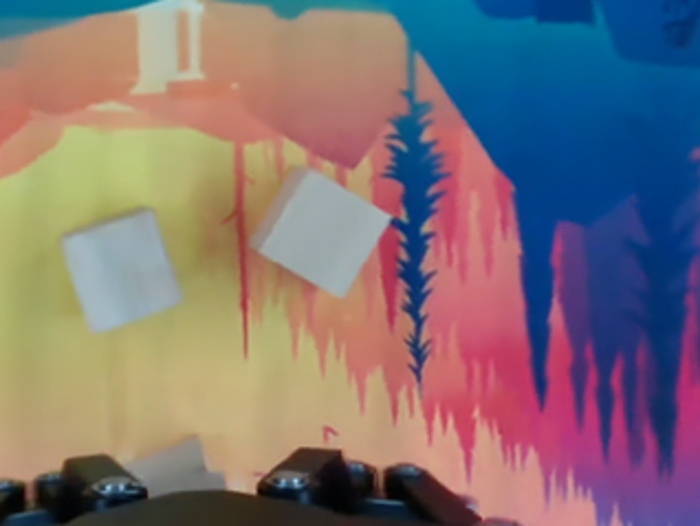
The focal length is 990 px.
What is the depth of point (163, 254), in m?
0.300
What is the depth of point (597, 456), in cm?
34.3
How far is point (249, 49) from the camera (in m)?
0.323
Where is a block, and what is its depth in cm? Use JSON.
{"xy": [320, 232], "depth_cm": 30.1}
